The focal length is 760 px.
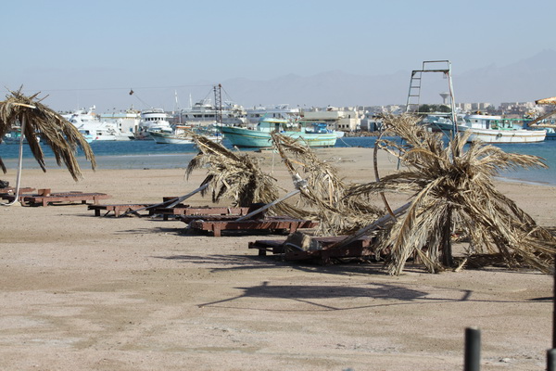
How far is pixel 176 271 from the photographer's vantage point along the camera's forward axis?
9.79 metres

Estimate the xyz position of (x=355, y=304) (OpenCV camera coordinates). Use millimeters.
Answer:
(787, 1212, 7730)

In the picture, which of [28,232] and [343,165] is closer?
[28,232]

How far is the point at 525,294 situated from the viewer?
828 cm

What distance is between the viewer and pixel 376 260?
1042 centimetres

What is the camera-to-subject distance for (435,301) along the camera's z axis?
7844mm

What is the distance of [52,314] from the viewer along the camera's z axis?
716 cm

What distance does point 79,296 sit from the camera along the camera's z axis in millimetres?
8070

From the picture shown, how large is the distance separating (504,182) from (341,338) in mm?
22721

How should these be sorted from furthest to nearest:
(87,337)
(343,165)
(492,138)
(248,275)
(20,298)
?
1. (492,138)
2. (343,165)
3. (248,275)
4. (20,298)
5. (87,337)

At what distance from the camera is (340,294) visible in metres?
8.23

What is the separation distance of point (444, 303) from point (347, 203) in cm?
508

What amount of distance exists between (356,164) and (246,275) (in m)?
32.7

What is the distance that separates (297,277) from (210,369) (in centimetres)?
394

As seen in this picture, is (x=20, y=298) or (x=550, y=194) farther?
(x=550, y=194)

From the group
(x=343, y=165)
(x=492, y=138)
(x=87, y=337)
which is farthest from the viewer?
(x=492, y=138)

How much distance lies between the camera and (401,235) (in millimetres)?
9102

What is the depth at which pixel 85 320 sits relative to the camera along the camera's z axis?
695cm

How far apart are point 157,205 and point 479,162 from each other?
30.2 feet

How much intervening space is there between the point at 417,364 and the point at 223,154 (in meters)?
10.6

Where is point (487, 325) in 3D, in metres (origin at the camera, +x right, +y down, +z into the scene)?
(1.89, 1.25, 6.83)

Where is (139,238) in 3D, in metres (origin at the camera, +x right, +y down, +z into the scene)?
(-2.40, 0.92, 13.18)

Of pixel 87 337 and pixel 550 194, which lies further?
pixel 550 194
